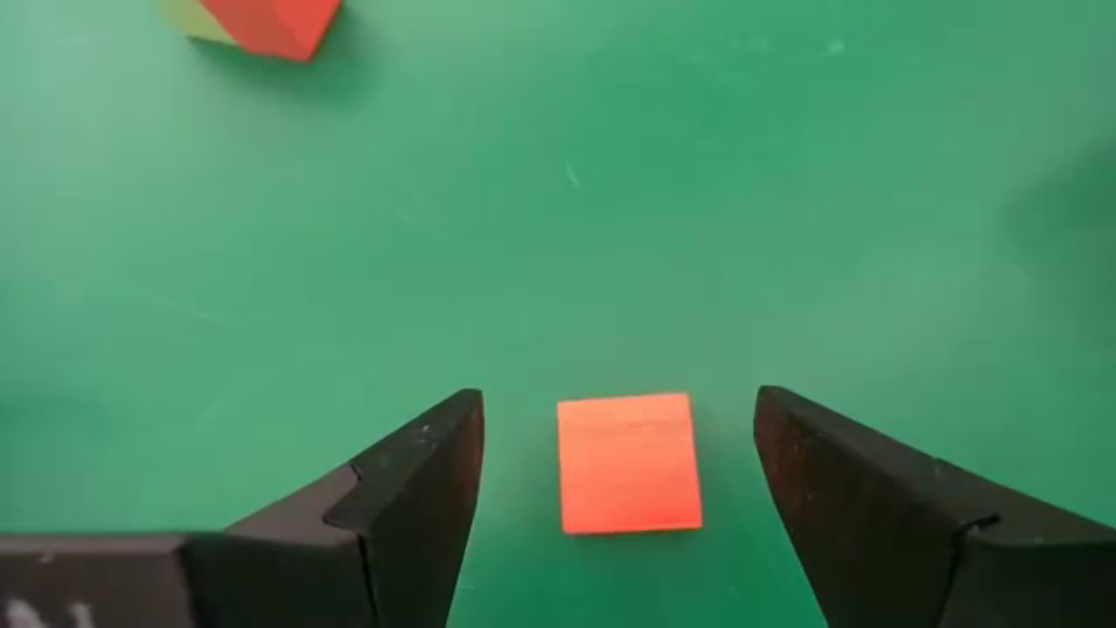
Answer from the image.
1. Tell me how wide the small flat red block located at (630, 463) is. [centimetres] Tell me briefly.
About 3.0 cm, judging by the image.
2. Need depth of the small flat red block located at (630, 463) from the camera. [centimetres] Answer in a sentence.
The depth is 12.7 cm.
